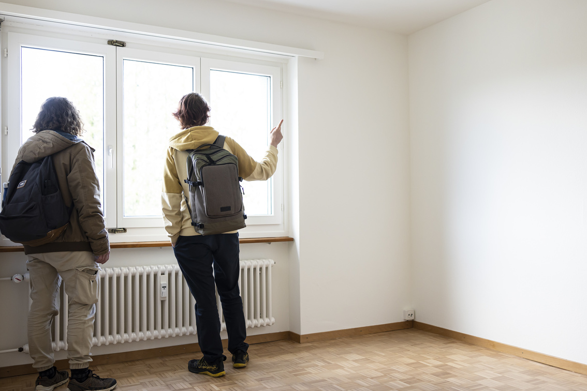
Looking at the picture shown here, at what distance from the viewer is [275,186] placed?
3.71 m

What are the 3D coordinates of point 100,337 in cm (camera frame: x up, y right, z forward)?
(-87, -118, 290)

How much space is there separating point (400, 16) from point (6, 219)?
306 centimetres

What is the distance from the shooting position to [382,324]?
3.94m

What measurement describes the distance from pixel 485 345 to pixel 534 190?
3.76 feet

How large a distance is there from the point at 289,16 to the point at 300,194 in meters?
1.34

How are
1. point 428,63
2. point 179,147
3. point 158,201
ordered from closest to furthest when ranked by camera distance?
point 179,147 → point 158,201 → point 428,63

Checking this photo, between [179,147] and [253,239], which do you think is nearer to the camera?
[179,147]

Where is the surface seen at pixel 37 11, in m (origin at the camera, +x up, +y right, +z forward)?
(1.05, -1.47, 2.76)

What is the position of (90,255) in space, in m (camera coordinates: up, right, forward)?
(-0.31, -1.03, 2.42)

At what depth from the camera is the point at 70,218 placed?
2.37m

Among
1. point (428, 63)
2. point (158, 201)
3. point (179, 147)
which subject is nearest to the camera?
point (179, 147)

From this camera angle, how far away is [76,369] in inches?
93.2

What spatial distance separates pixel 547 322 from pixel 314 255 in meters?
1.59

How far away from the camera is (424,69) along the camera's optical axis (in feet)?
13.3

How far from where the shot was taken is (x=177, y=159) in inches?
107

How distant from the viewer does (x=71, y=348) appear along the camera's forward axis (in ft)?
7.76

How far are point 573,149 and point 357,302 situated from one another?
185 cm

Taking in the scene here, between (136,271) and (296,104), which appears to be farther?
(296,104)

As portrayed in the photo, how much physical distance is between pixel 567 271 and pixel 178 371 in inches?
94.8

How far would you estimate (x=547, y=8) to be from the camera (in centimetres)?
312

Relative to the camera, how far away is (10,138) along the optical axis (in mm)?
2789

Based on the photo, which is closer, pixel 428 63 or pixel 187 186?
pixel 187 186
